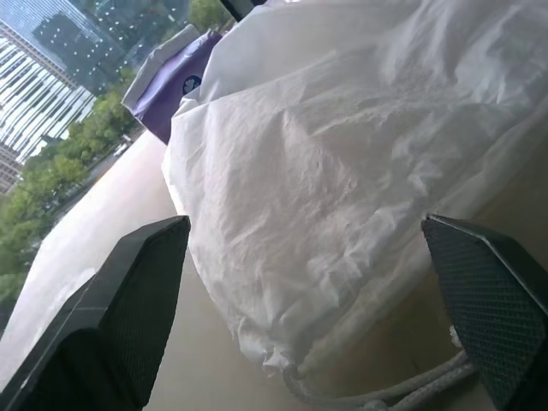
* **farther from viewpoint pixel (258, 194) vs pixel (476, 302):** pixel (258, 194)
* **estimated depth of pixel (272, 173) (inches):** 5.5
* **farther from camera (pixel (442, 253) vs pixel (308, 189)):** pixel (308, 189)
